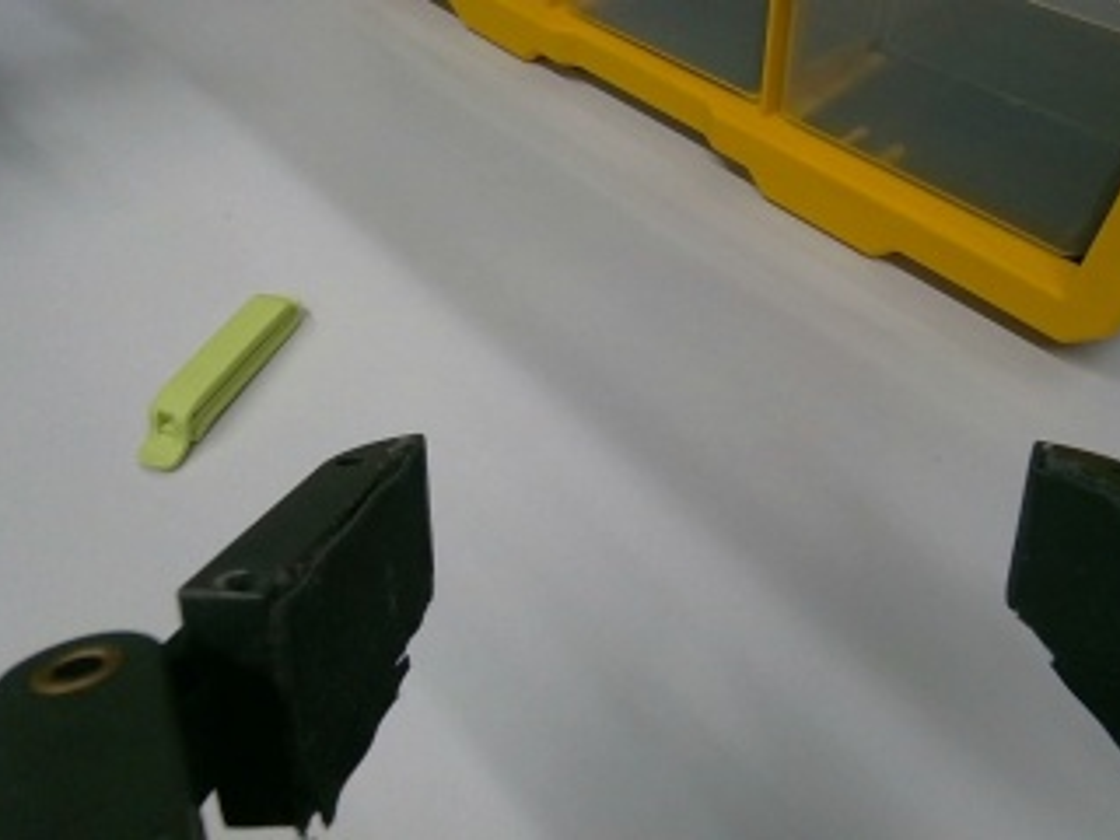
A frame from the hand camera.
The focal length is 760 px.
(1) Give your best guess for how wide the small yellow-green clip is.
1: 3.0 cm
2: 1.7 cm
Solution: 2
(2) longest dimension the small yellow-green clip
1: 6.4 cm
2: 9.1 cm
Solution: 1
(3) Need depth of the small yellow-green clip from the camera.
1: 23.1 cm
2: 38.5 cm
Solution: 1
